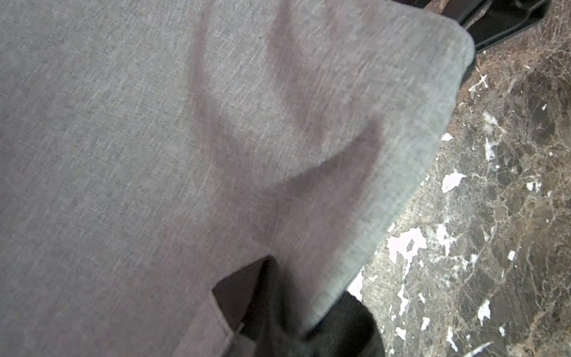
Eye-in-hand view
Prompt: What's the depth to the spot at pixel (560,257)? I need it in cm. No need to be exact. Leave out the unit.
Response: 26

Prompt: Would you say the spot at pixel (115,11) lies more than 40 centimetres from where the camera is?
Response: no

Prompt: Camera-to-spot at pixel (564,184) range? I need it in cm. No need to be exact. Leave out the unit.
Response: 27

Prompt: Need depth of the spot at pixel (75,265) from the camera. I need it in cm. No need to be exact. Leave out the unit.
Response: 14

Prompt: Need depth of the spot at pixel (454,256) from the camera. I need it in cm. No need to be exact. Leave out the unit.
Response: 25

